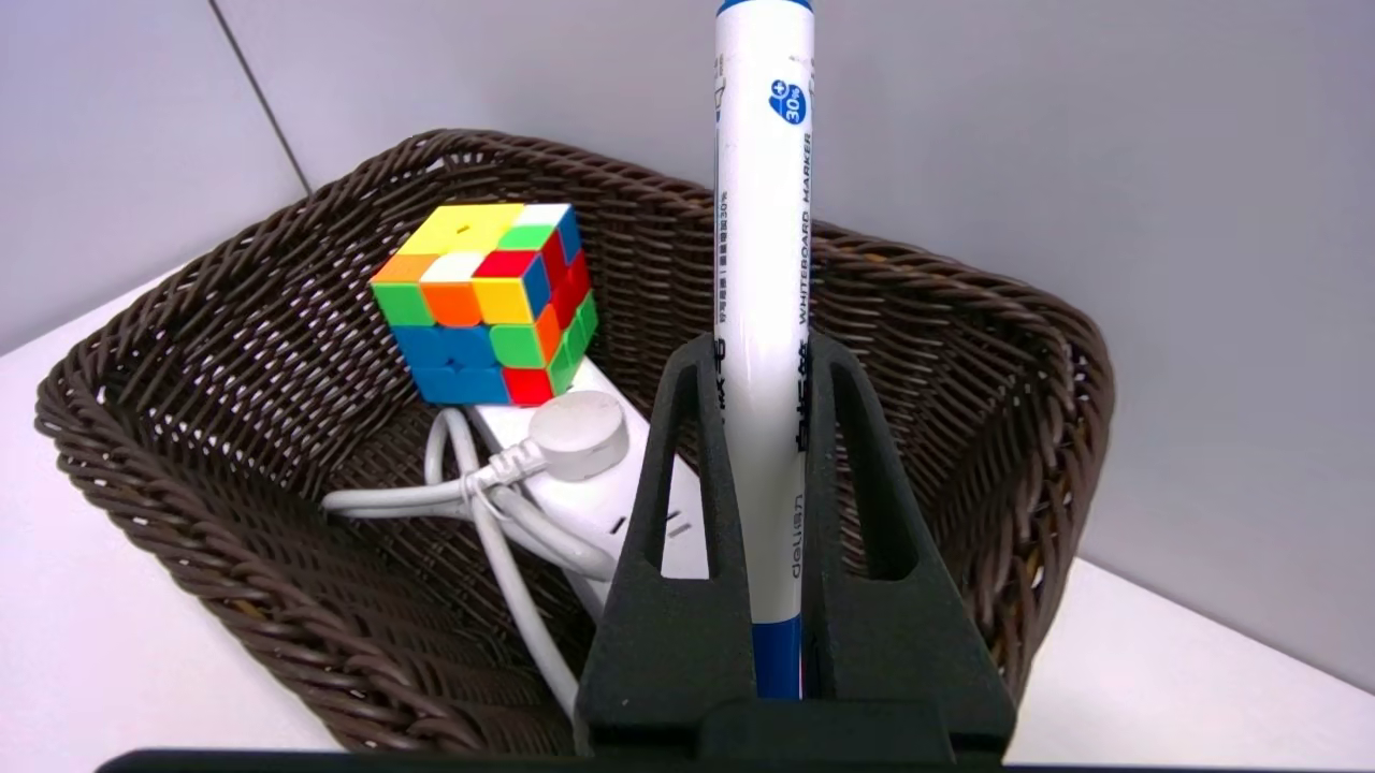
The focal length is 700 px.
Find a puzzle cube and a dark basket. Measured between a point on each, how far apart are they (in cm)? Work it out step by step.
Puzzle cube: at (485, 286), depth ~ 22.7 cm
Dark basket: at (231, 406), depth ~ 26.5 cm
Difference across the image ~ 11.6 cm
Depth difference = 26.5 - 22.7 = 3.8 cm
Distance = sqrt(difference across the image**2 + depth difference**2) = sqrt(11.6**2 + 3.8**2) = 12.2 cm
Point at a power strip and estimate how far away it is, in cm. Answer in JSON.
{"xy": [589, 506], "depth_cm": 21.9}
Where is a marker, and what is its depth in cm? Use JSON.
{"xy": [780, 239], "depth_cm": 11.3}
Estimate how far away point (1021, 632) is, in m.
0.140
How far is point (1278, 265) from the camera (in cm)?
16.8
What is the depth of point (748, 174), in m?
0.112
